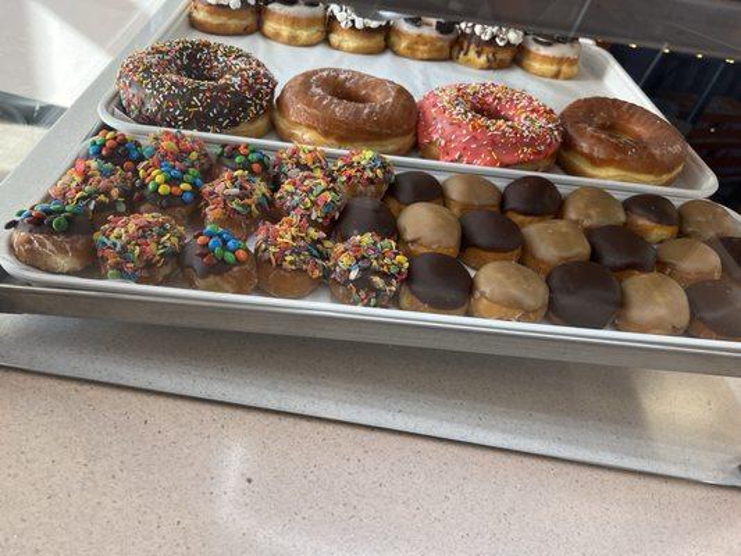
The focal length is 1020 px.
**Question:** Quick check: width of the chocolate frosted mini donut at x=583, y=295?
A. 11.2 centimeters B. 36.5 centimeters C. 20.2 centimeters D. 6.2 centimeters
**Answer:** D

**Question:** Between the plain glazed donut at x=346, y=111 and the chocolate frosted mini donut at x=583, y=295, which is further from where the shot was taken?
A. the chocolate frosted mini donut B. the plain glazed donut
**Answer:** B

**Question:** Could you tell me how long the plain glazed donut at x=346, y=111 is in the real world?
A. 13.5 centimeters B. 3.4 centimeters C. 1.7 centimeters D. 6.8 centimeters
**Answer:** A

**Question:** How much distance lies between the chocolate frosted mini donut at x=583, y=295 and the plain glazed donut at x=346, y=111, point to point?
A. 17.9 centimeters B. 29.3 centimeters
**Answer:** B

